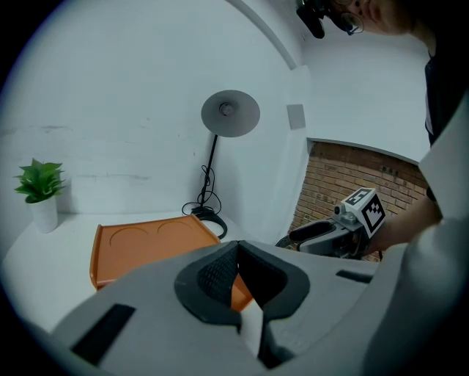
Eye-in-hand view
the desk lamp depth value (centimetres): 25.1
